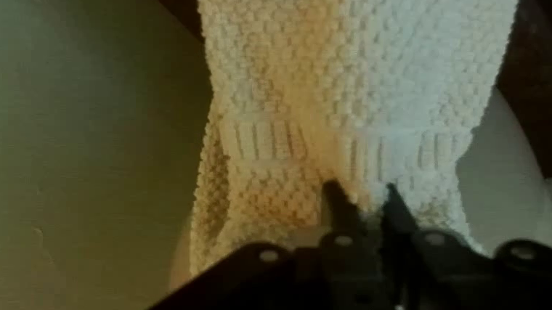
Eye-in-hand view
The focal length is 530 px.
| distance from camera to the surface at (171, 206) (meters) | 0.606 |
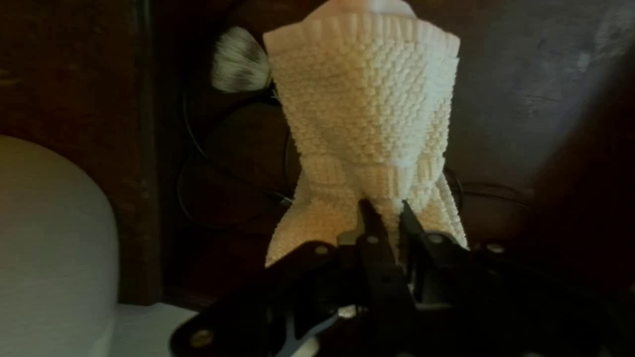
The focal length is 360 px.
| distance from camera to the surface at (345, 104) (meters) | 0.152 |
